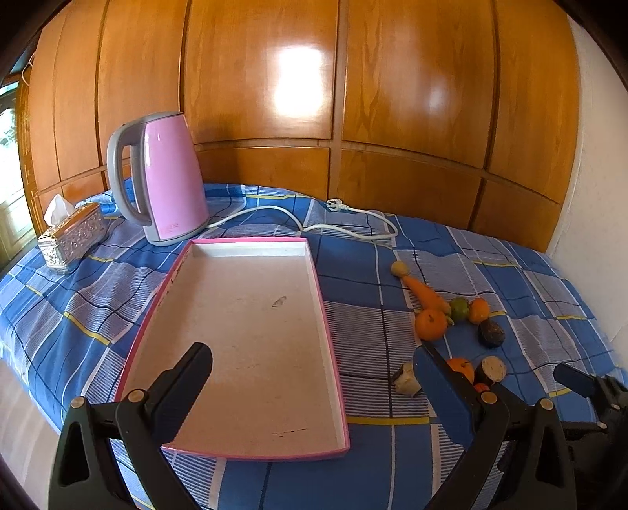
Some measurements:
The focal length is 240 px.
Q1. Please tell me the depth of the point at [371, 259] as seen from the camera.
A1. 375 millimetres.

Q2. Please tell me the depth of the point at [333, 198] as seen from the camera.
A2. 550 millimetres.

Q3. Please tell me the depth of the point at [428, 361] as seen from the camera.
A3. 86 millimetres.

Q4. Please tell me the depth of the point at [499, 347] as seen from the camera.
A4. 233 millimetres.

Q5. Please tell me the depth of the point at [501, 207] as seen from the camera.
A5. 488 millimetres.

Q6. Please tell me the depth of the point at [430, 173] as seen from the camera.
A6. 481 millimetres.

